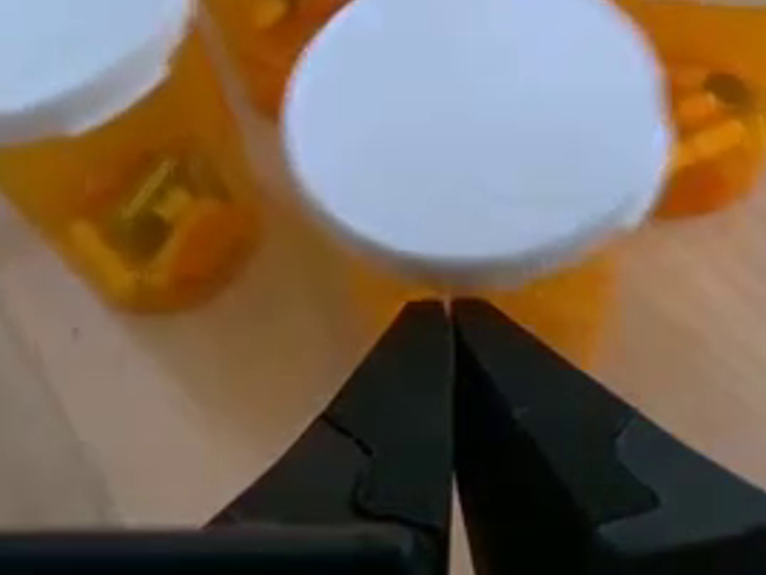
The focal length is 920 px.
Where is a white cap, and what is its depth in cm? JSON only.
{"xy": [476, 129], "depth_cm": 10.9}
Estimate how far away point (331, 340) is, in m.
0.163
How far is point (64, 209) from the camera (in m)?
0.144
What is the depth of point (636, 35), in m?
0.114
